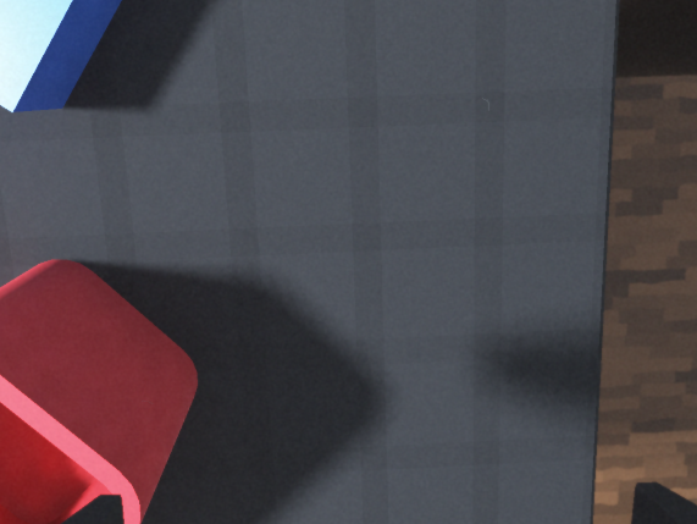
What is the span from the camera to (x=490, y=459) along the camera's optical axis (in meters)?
0.260

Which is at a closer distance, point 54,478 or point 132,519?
point 132,519

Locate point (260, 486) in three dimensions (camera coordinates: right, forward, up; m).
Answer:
(-0.033, 0.260, -0.084)

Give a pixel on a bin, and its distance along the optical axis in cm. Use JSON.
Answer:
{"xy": [67, 393], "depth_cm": 17.6}

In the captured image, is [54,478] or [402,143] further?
[54,478]

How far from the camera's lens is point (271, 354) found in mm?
247

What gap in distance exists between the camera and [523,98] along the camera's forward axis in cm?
22.9

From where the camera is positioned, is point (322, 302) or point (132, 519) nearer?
point (132, 519)

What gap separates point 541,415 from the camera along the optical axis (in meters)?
0.257

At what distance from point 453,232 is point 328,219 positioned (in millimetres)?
43

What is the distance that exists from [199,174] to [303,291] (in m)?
0.053

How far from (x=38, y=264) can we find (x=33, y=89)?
2.65 inches

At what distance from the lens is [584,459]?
10.31 inches

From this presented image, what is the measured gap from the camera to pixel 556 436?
0.850 feet

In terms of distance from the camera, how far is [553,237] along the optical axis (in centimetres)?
24.0

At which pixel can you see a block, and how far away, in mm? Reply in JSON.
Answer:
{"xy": [32, 26], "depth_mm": 183}

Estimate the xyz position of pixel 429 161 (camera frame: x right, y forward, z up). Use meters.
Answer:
(0.027, 0.233, 0.034)

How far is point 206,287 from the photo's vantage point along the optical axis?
0.789 ft

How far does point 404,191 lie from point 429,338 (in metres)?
0.054
